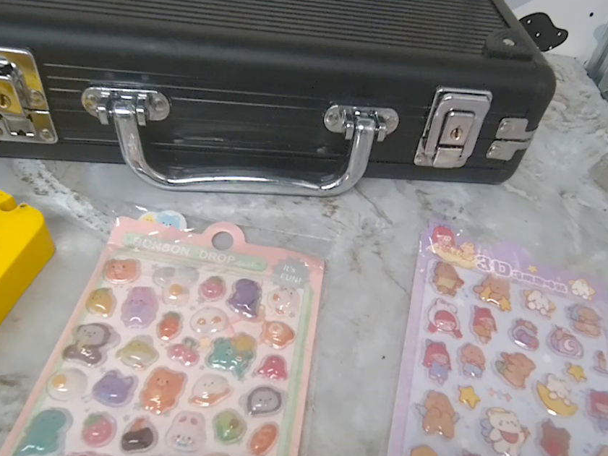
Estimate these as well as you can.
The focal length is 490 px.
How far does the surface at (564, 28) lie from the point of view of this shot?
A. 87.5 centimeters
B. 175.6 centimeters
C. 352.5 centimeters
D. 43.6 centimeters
D

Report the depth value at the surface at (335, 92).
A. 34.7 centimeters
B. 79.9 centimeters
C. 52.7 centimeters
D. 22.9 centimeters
D

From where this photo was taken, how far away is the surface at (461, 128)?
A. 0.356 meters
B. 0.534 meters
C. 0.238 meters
C

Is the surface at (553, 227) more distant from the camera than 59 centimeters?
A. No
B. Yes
A

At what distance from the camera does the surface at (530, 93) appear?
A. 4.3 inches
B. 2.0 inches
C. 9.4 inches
C

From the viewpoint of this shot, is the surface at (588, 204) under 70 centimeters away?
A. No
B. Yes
B

